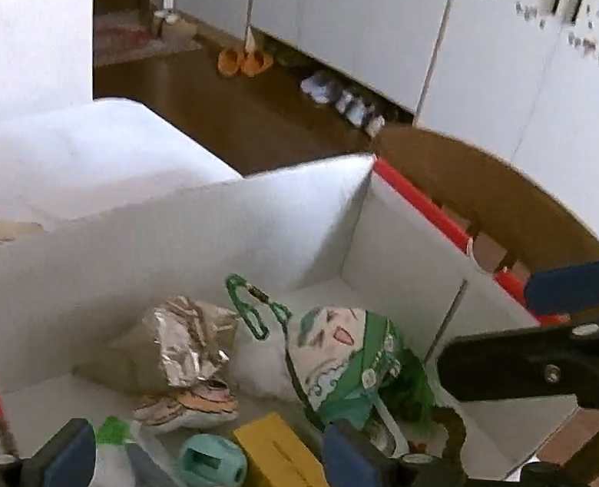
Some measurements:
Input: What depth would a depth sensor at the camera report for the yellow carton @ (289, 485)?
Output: 27.0 centimeters.
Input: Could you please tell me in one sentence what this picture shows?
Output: It shows an open white box with red edges holding an assortment of small items, seen from a gripper's camera in a room.
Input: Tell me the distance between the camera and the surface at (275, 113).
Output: 235.9 centimeters.
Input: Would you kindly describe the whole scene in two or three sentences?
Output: A white box with red edges sits open in front of the camera, holding a green item with a cartoon face, a crumpled shiny wrapper, a yellow box and a teal object, among other things. Dark parts of the gripper reach in from the right and along the bottom edge. Behind the box are a curved wooden chair back, a white surface, pale cabinets and several pairs of shoes on a dark wooden floor.
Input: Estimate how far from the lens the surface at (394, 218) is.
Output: 38.5 centimeters.
